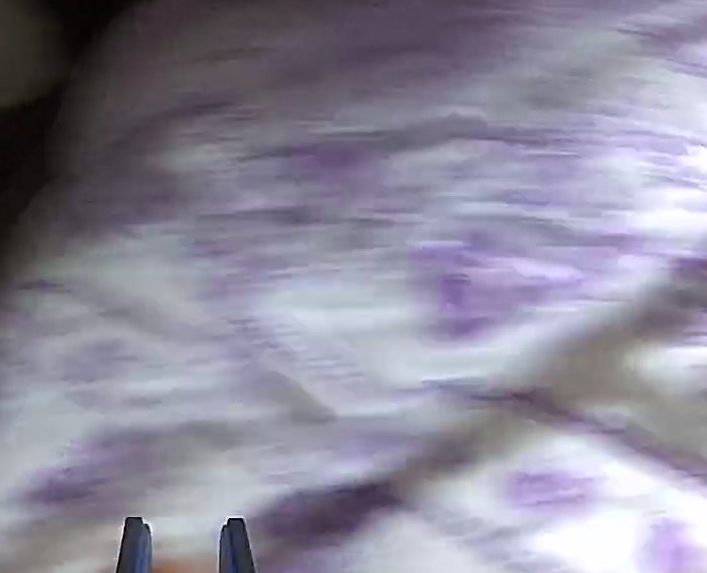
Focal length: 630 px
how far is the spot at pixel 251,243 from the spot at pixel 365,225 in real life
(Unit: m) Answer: 0.040
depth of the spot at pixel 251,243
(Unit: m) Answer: 0.197
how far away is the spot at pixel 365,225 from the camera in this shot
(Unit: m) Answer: 0.179
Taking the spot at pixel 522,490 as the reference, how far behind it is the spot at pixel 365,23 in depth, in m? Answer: 0.143
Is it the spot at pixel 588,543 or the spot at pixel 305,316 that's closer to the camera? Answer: spot at pixel 588,543
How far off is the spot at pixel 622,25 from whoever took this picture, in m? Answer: 0.184
